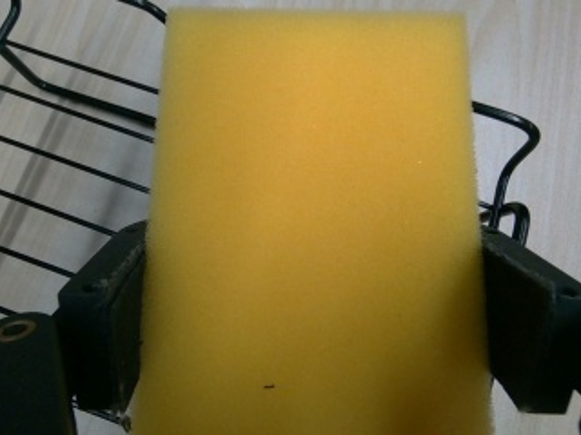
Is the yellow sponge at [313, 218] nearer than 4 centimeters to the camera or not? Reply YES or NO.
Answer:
NO
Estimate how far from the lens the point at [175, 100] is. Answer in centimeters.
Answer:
I'd say 8.2 centimeters.
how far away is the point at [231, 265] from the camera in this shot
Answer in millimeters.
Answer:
About 77 millimeters from the camera.
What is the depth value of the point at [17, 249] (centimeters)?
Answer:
Close to 15.5 centimeters.
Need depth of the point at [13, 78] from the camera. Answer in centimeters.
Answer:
Maybe 16.9 centimeters.
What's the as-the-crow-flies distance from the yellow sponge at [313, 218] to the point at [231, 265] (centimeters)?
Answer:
Approximately 1.9 centimeters.
